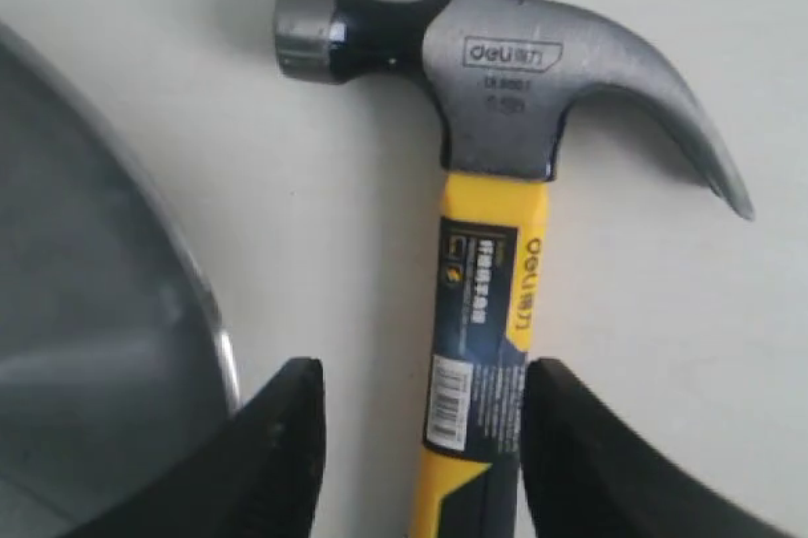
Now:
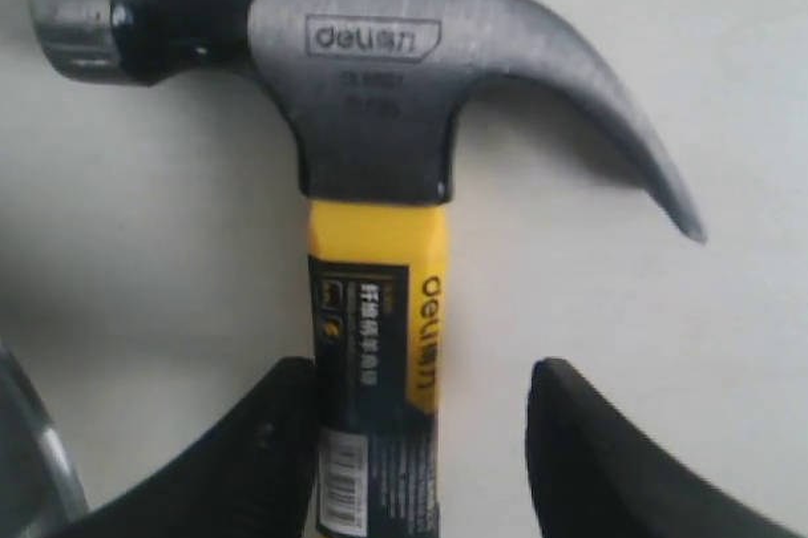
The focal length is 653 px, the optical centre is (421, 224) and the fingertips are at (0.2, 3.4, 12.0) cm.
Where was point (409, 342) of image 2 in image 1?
[513, 289]
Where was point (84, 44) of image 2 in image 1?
[306, 51]
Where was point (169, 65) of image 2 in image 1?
[362, 69]
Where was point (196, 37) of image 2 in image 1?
[387, 50]
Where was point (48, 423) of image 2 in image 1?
[223, 328]
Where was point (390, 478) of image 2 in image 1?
[487, 402]
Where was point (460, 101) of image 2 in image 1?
[571, 103]
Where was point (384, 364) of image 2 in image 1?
[491, 306]
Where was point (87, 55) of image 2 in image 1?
[305, 59]
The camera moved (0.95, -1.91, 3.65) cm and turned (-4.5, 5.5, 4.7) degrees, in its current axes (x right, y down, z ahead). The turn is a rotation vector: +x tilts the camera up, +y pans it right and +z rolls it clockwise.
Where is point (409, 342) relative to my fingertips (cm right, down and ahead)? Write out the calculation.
Same point in image 1: (513, 289)
Lens distortion: small
With the camera's turn undone = (513, 289) rotated by (4.5, -5.5, -4.7) degrees = (452, 232)
Disparity in y = 232 - 342 = -110 px
Pixels from centre = 232 - 224 = 8 px
Depth = (focal length * move down - pixels from centre * move ahead) / disparity = (653 * (-1.91) - 8 * 3.65) / (-110) = (-1247.23 - 29.2) / (-110) = -1276.43 / (-110) = 11.6 cm
Right of the camera = (x - centre x) * depth / focal length = (409 - 421) * 11.6 / 653 = -0.2 cm
Down from the camera = (y - centre y) * depth / focal length = (342 - 224) * 11.6 / 653 = 2.1 cm
Offset = (right, down, depth) - fingertips = (-0.2, 2.1, 11.6) - (0.2, 3.4, 12.0) = (-0.4, -1.3, -0.4) cm
Between the fingers? maybe
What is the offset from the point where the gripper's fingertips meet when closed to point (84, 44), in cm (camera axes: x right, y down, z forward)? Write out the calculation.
Same point in image 1: (306, 51)
Lens distortion: small
With the camera's turn undone = (306, 51) rotated by (4.5, -5.5, -4.7) degrees = (220, 3)
Disparity in x = 220 - 84 = 136 px
Pixels from centre = 220 - 421 = -201 px
Depth = (focal length * move right - pixels from centre * move ahead) / disparity = (653 * 0.95 - (-201) * 3.65) / 136 = (620.35 - (-733.65)) / 136 = 1354 / 136 = 10.0 cm
Right of the camera = (x - centre x) * depth / focal length = (84 - 421) * 10.0 / 653 = -5.2 cm
Down from the camera = (y - centre y) * depth / focal length = (44 - 224) * 10.0 / 653 = -2.8 cm
Offset = (right, down, depth) - fingertips = (-5.2, -2.8, 10.0) - (0.2, 3.4, 12.0) = (-5.4, -6.2, -2.0) cm
Between the fingers? no
